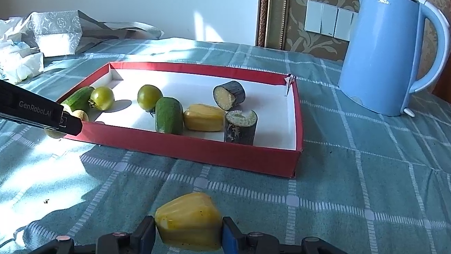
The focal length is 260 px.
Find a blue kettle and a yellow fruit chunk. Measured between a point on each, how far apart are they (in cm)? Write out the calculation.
Blue kettle: at (385, 47), depth ≈ 30.5 cm
Yellow fruit chunk: at (188, 222), depth ≈ 12.5 cm
Offset in the image plane ≈ 40.0 cm
Depth offset = 30.5 - 12.5 = 18.0 cm
Straight-line distance = √(offset in the image plane² + depth offset²) = √(40.0² + 18.0²) = 43.9 cm
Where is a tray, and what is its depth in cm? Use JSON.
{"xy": [276, 155], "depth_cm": 23.3}
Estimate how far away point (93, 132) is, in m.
0.282
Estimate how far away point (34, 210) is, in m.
0.220
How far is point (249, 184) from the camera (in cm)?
24.6
